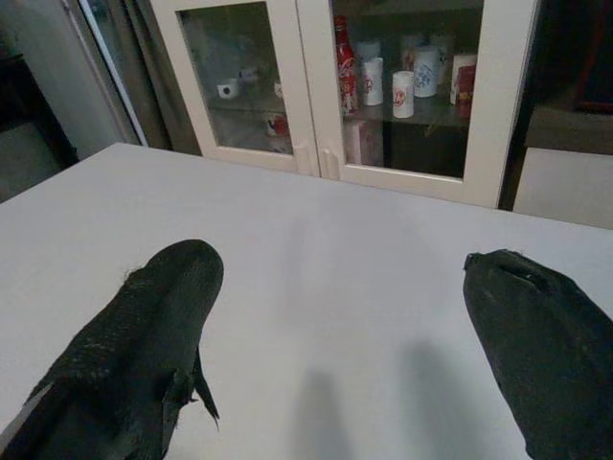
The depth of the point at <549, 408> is 0.070 meters.
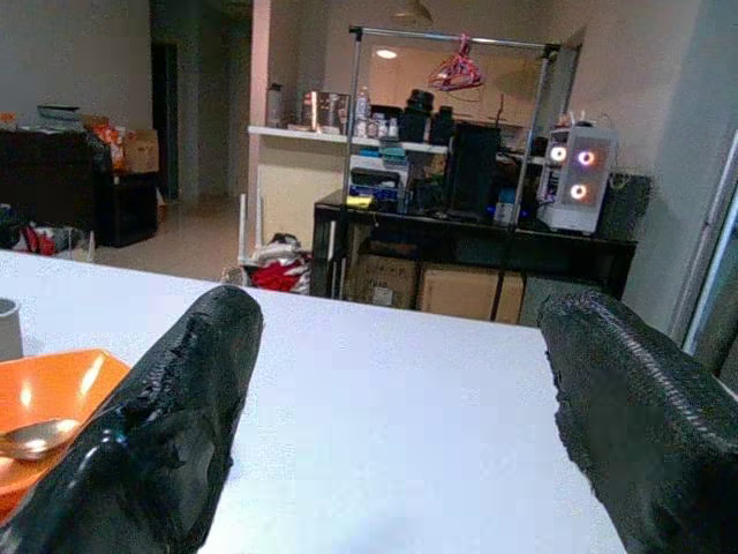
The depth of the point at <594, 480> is 0.083 meters.
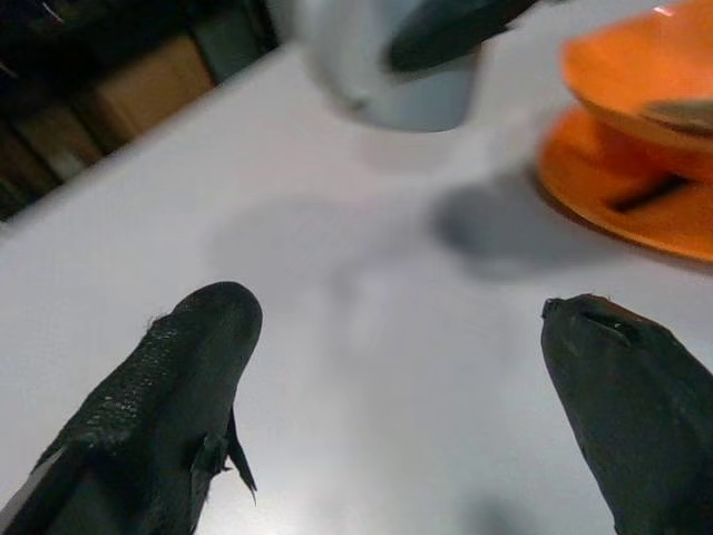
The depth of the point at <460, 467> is 0.199 meters.
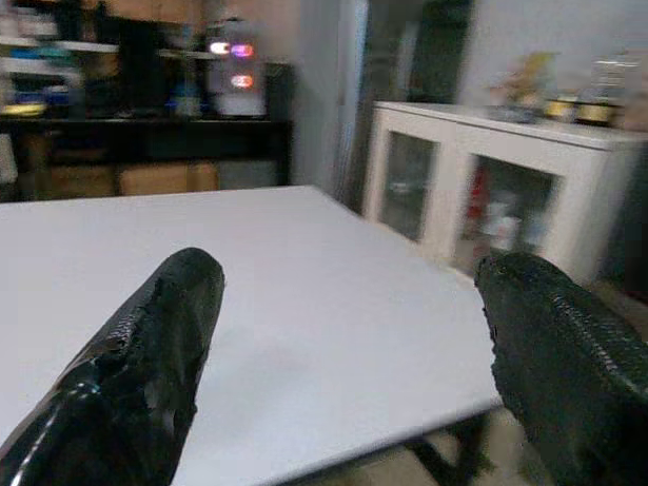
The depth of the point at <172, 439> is 0.072 meters.
